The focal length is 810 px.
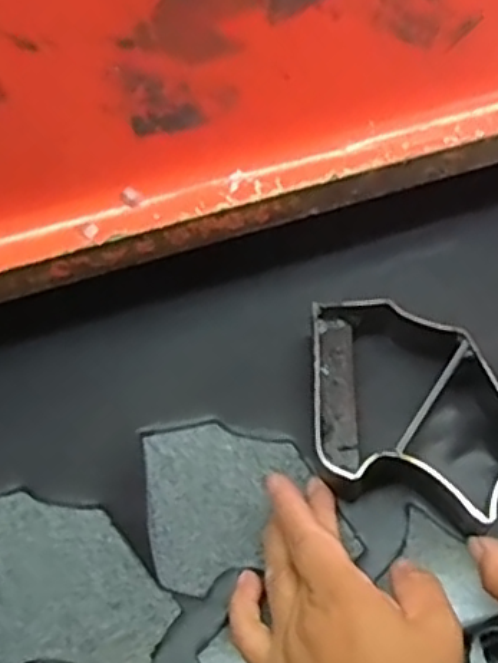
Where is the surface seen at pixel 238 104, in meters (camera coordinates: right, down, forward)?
(-0.002, -0.109, 0.439)

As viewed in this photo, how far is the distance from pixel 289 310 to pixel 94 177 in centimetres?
12.9

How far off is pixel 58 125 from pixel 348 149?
0.152m

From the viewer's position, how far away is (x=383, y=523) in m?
0.423

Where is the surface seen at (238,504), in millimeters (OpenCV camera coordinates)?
(-5, 96, 439)

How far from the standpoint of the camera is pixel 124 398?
47.8 cm

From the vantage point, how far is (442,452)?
447 mm

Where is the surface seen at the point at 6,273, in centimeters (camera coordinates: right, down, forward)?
(-12.5, -2.6, 45.8)

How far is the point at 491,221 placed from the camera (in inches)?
20.63

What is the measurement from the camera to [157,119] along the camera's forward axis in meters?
0.436

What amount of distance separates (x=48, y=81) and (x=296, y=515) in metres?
0.226

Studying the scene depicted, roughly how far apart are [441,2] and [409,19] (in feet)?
0.055

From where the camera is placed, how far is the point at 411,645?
33.5 centimetres

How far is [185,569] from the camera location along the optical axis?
0.421 metres

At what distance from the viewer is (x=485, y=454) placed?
0.436m

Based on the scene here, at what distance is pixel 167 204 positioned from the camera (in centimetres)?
46.2

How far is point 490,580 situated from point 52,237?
0.949ft
